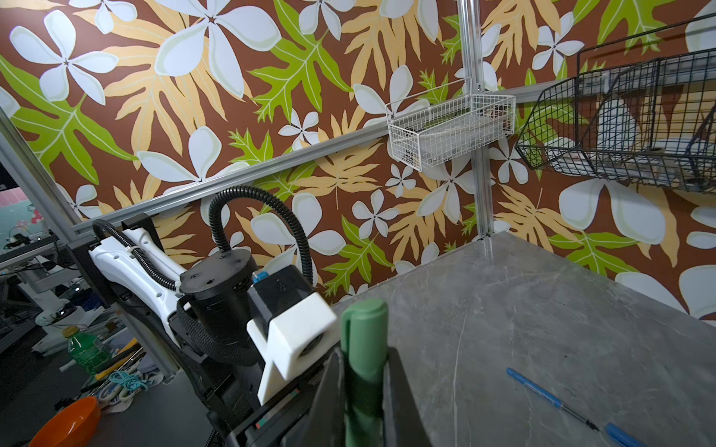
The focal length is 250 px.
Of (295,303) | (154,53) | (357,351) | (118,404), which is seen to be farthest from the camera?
(118,404)

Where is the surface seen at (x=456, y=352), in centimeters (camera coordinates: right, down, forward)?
(20.1, 24.3, 50.6)

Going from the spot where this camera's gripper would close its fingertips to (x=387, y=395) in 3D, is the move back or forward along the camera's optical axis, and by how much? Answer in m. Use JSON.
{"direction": "back", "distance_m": 0.022}

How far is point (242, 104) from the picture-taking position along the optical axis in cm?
56.6

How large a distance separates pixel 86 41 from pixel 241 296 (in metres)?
0.609

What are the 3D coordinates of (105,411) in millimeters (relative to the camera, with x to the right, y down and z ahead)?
(-613, 431, 613)

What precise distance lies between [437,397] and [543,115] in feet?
1.937

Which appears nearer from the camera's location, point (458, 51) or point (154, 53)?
point (154, 53)

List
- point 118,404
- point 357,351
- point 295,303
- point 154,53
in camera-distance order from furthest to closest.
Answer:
point 118,404
point 154,53
point 295,303
point 357,351

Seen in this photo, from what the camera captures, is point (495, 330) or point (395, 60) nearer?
point (495, 330)

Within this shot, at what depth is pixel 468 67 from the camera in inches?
26.92

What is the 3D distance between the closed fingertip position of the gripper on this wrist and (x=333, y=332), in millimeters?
47

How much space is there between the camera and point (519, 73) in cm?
58.4

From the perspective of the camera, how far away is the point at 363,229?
2.475 ft

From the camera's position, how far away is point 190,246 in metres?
0.624

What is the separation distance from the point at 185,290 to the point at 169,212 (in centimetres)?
50.0

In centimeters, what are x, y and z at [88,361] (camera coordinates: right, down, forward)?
(-77.2, 37.4, 72.3)

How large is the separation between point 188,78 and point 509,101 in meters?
0.718

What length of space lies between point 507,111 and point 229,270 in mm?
676

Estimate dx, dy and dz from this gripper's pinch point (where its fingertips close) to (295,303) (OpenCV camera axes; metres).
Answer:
(-0.034, -0.010, 0.041)

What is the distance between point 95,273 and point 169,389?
1.467ft

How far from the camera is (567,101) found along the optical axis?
494 millimetres

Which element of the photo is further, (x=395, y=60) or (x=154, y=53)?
(x=395, y=60)

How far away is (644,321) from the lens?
45.2 cm

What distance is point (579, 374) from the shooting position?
0.411m

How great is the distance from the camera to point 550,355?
44.9 cm

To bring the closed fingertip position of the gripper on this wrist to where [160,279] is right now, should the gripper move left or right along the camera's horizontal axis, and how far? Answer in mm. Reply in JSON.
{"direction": "left", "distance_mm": 234}
